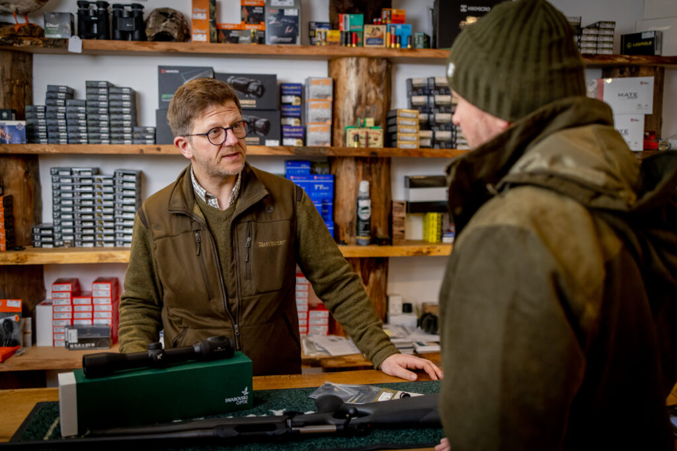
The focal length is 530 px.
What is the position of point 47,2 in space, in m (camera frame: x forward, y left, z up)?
(2.99, 1.66, 1.27)

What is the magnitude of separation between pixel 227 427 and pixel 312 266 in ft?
2.85

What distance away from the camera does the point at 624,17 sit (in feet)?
11.4

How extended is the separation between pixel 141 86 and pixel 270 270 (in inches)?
74.4

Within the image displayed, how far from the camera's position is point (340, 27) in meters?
3.10

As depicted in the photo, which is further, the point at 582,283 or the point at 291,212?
the point at 291,212

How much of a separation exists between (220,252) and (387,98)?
70.5 inches

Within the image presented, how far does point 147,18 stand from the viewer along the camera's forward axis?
2975 millimetres

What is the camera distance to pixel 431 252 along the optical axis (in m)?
3.17

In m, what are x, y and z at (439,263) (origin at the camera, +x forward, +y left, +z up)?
(3.57, -0.69, -0.26)

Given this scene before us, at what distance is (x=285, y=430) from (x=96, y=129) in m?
2.36

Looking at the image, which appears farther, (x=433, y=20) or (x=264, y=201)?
(x=433, y=20)

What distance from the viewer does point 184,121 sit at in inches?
76.9

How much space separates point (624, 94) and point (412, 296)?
6.06ft

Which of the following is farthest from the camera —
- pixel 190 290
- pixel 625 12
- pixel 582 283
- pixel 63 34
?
pixel 625 12

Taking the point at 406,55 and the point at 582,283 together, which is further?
the point at 406,55

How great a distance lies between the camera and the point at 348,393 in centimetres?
142

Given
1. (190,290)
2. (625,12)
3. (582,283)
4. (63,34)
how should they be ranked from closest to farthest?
(582,283)
(190,290)
(63,34)
(625,12)

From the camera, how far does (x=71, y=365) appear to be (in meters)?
2.80

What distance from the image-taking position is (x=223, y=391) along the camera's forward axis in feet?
4.25

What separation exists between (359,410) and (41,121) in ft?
8.46

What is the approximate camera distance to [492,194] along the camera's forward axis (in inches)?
33.8

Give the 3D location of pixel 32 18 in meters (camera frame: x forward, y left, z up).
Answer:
(3.03, 1.76, 1.19)
